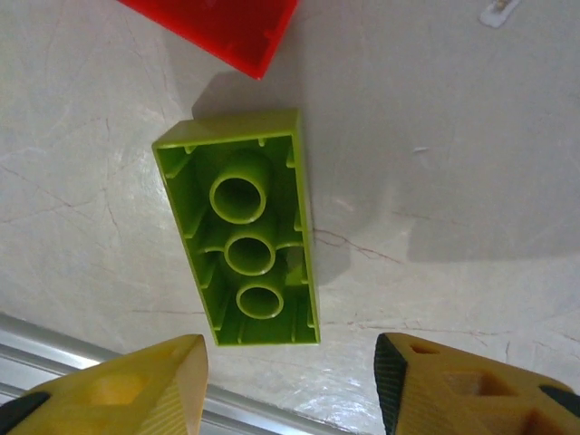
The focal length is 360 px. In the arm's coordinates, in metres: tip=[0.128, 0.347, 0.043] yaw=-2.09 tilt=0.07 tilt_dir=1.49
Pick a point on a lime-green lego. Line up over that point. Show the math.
Lime-green lego: pixel (232, 169)
Where the gripper would land: (294, 304)
Offset right in the picture ≈ -0.015 m
Offset up in the picture ≈ 0.046 m
Picture right, in the arm's axes = (cos(yaw), sin(yaw)) = (cos(-2.09), sin(-2.09)) = (-0.496, -0.868)
Picture up, in the arm's axes = (-sin(yaw), cos(yaw)) = (0.868, -0.496)
Move = offset right × picture right + offset up × picture up = -0.015 × (-0.496, -0.868) + 0.046 × (0.868, -0.496) = (0.047, -0.010) m
Goal = tip + move = (0.128, 0.347) + (0.047, -0.010) = (0.175, 0.337) m
Length of the move = √(0.047² + (-0.010)²) = 0.048 m
Lined up before the move (within 0.02 m)? 0.048 ≥ 0.02, so no
